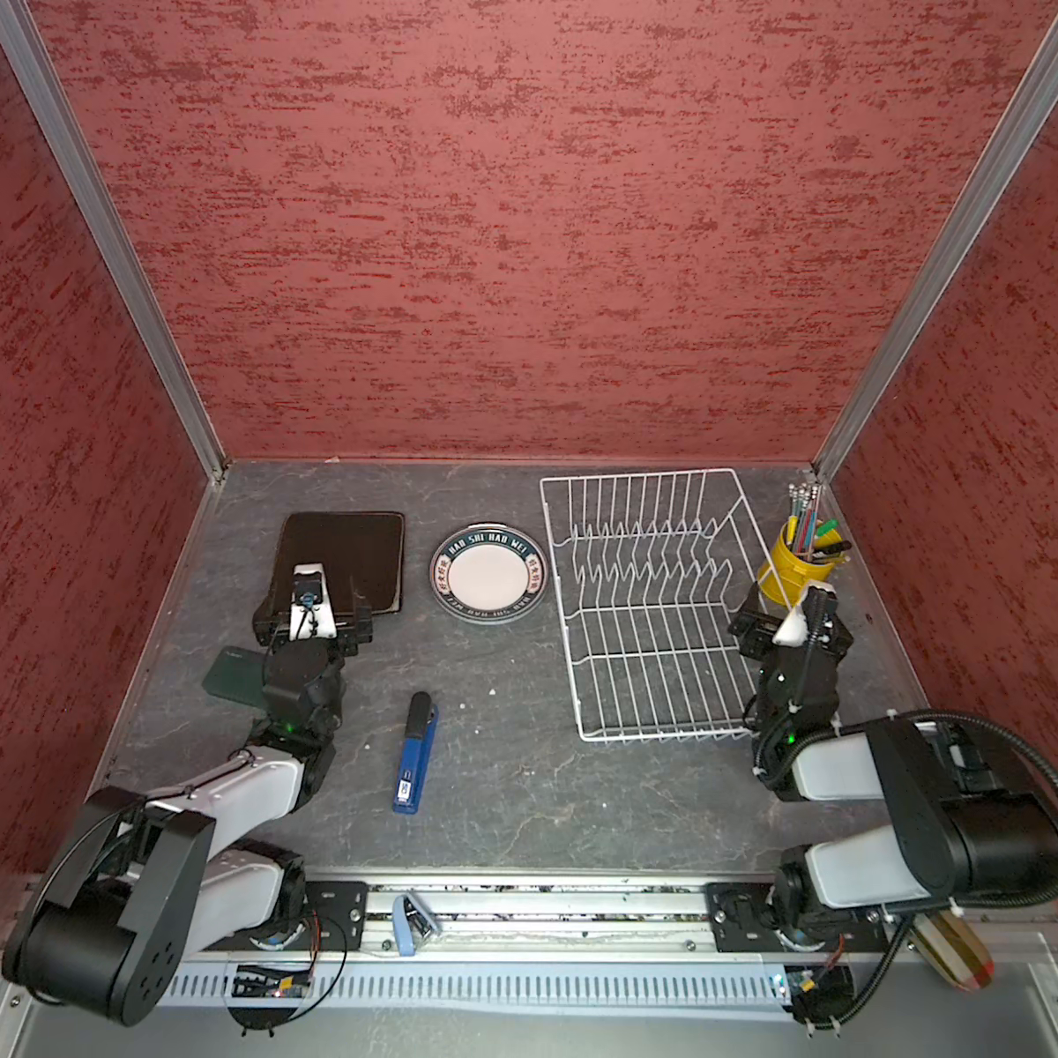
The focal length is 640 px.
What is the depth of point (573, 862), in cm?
79.7
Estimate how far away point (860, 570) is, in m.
1.16
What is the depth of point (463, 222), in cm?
91.2
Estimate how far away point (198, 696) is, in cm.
93.3
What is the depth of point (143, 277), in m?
0.98
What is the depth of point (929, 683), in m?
1.00
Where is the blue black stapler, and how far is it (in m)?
(422, 715), 0.871 m
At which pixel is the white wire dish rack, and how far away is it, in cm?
(656, 601), 102.0 cm
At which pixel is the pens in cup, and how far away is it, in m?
(812, 538), 1.005 m
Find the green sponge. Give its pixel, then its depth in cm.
(261, 679), 63.5 cm
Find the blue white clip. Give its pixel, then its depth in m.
(410, 923), 0.727 m
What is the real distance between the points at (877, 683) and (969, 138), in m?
0.76
